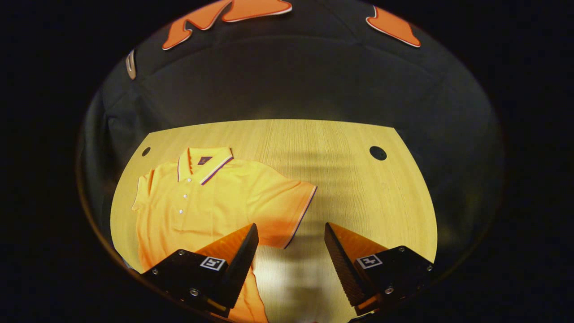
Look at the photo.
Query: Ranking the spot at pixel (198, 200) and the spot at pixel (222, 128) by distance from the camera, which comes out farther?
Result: spot at pixel (222, 128)
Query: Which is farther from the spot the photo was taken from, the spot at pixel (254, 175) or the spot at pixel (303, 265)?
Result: spot at pixel (254, 175)
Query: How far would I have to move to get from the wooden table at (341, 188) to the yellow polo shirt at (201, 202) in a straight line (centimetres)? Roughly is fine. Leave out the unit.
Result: 28
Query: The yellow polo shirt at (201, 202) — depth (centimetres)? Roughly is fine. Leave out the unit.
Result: 25
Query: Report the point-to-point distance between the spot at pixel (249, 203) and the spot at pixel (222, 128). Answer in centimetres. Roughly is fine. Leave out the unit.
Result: 30
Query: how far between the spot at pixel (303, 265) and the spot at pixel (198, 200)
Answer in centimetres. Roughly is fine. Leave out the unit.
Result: 24
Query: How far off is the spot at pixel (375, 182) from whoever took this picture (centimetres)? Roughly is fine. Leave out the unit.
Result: 27
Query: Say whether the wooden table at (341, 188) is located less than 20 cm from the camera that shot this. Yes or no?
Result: No.
